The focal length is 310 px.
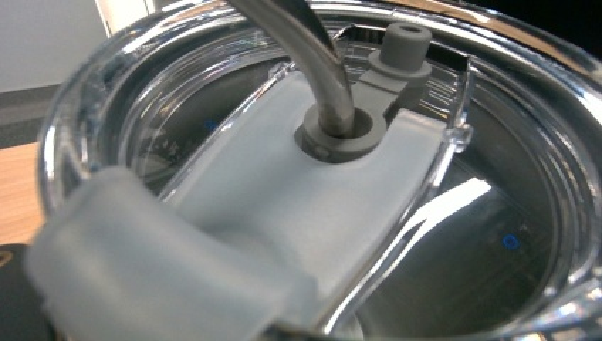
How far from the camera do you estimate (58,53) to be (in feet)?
4.655

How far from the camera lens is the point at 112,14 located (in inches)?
60.76

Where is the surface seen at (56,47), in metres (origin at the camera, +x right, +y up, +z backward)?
(-1.125, 0.565, -1.403)

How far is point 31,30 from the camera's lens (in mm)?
1331

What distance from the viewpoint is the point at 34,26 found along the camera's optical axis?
1.326 m

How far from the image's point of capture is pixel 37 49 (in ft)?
4.518

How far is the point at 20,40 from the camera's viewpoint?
4.376 feet

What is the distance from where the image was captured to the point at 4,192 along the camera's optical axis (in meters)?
0.341

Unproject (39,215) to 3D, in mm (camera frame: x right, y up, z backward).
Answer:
(-277, -47, -323)

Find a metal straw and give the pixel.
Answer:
(313, 49)

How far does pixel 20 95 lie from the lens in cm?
145.9
